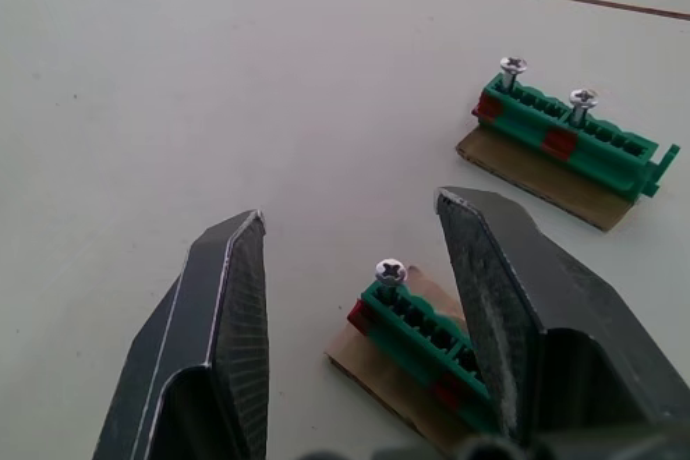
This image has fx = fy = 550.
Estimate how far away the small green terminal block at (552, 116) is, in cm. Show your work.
True span: about 4.8 cm
Opposite edges: (488, 84), (664, 173)
Apparent span = sqrt((664 - 488)^2 + (173 - 84)^2) = 197 px
Depth = focal length * true span / apparent span = 550 * 4.8 / 197 = 13.4 cm
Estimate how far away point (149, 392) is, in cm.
6.1
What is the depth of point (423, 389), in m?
0.114
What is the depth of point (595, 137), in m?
0.136
